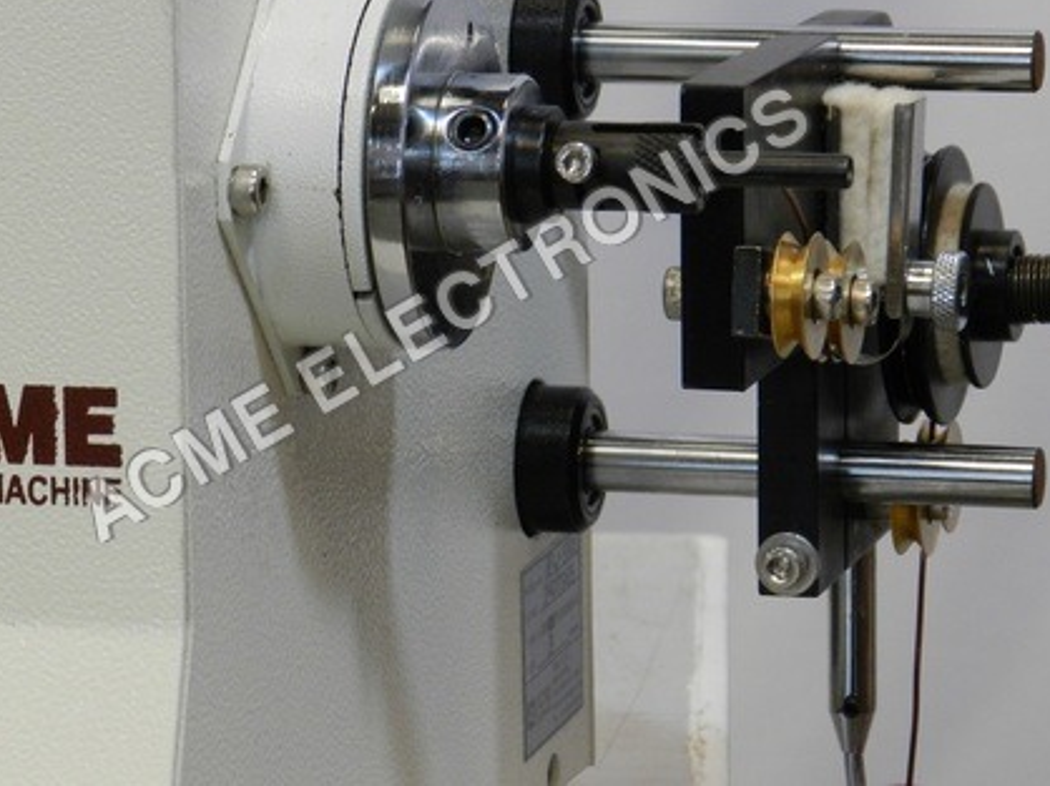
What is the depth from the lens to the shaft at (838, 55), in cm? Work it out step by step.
Edge pixels: (577, 52), (1044, 61)
Physical size parallel to the image plane ≈ 9.1 cm
Size in pixels = √((1044 - 577)² + (61 - 52)²) = 467 px
Focal length ≈ 5830 px
Distance from the camera = focal length · physical size / size in pixels = 5830 · 9.1 / 467 = 113.6 cm
